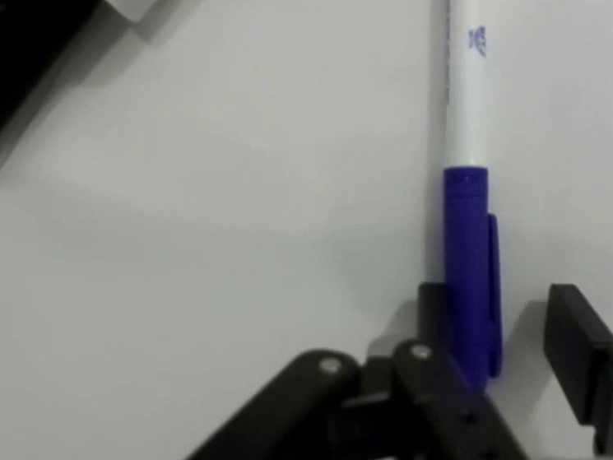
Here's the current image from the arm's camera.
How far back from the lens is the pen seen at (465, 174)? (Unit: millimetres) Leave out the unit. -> 154
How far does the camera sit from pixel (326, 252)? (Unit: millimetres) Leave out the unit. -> 168
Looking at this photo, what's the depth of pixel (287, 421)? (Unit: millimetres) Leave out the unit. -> 103
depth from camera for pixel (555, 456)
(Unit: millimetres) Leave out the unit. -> 161
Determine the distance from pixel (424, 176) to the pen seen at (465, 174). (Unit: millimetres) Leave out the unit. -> 15
